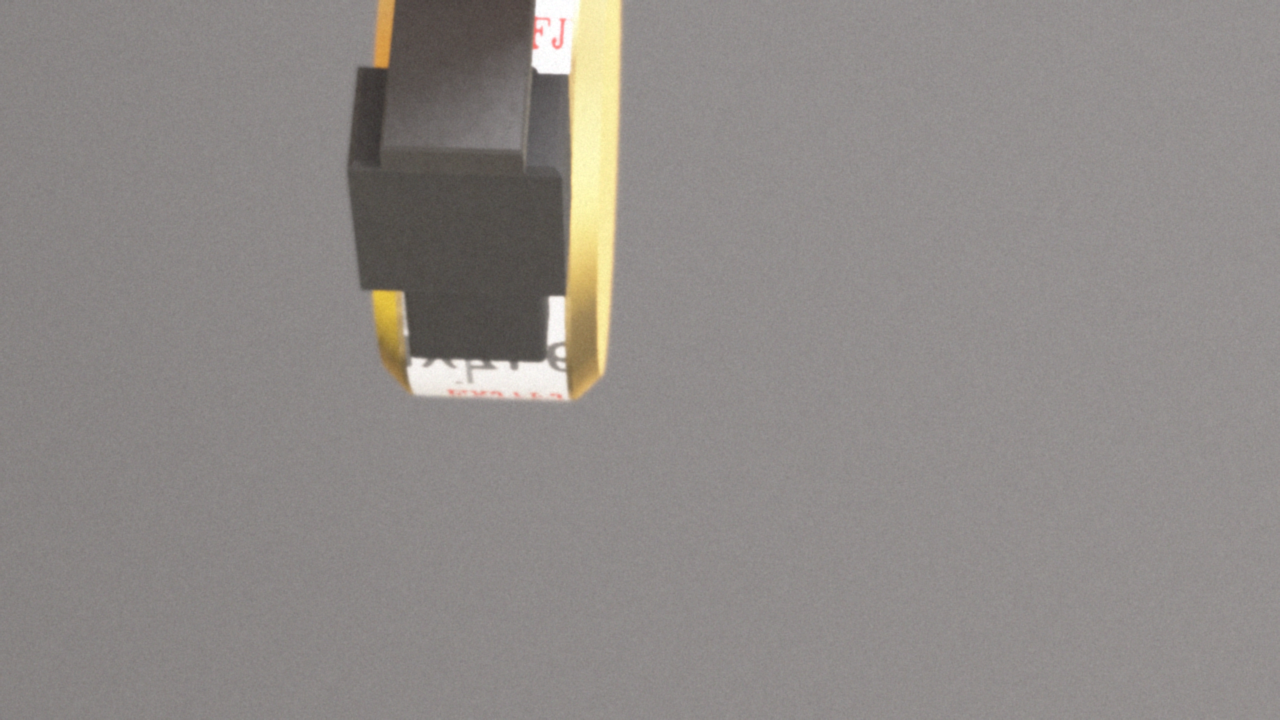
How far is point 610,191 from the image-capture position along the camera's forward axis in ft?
1.990

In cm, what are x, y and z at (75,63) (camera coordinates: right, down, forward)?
(-14.6, -7.7, 94.2)

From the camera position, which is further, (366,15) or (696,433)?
(366,15)

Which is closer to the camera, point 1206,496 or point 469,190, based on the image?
point 469,190

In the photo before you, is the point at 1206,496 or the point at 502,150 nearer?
the point at 502,150

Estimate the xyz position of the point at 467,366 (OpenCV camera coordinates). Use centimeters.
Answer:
(-2.7, 0.1, 57.3)

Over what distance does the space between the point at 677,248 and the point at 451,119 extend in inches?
16.60

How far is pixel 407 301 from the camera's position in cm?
54.0

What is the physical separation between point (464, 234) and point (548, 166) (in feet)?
0.064

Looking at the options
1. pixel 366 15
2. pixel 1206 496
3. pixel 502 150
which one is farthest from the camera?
pixel 366 15

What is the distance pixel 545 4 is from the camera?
554 millimetres

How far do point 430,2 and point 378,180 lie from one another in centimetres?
2.6

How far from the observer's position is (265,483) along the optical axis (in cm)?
87.0

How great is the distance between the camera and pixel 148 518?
34.05 inches

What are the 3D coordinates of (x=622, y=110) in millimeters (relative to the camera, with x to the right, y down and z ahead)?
(-4, -64, 934)

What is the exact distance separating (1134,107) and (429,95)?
18.54 inches

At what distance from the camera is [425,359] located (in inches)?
22.49

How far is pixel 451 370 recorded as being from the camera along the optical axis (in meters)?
0.574

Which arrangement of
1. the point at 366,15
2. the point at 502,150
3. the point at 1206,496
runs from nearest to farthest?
the point at 502,150 → the point at 1206,496 → the point at 366,15

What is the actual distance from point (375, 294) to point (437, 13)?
0.251ft

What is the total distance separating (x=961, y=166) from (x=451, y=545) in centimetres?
16.9

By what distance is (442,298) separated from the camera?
1.768 ft

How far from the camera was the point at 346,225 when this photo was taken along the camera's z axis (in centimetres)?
91.3
